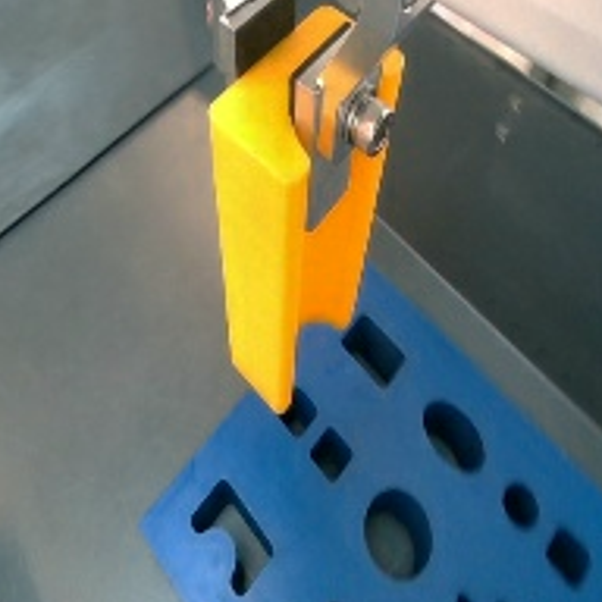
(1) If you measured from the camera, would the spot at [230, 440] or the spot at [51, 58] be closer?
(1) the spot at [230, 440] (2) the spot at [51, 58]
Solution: 1
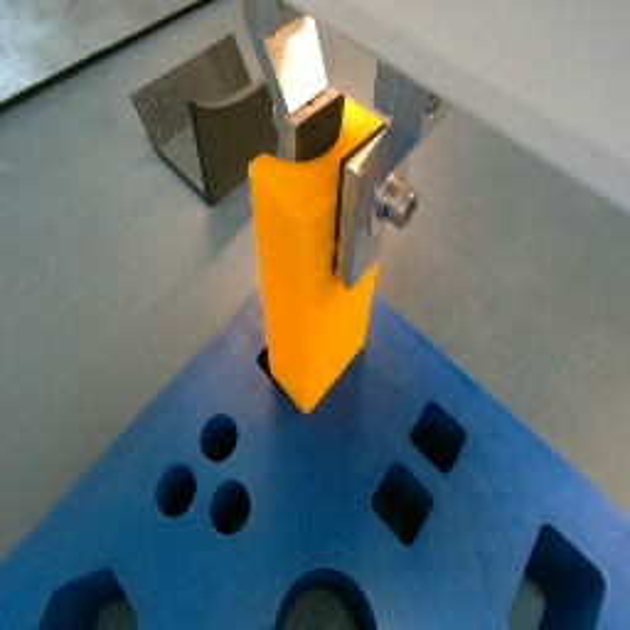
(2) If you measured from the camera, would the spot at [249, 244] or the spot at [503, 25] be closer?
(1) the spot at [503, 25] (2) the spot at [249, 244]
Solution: 1
